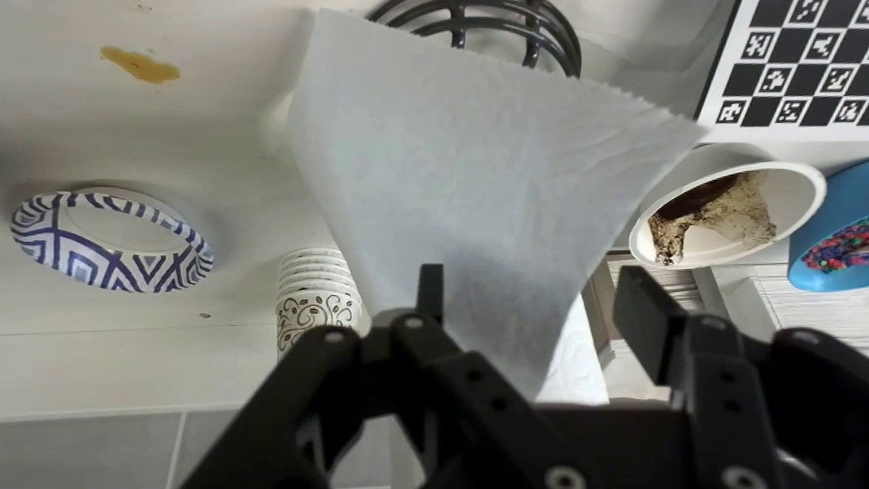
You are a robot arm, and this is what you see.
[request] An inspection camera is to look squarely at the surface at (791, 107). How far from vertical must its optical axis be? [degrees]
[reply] around 16°
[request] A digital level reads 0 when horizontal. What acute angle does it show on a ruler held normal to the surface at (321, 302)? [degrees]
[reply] around 8°
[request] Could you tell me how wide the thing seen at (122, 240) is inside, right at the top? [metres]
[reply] around 0.138 m
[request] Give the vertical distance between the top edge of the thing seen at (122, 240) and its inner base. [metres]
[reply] around 0.035 m
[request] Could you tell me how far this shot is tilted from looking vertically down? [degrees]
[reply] around 56°
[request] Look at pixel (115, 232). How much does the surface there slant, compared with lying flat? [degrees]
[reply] around 5°
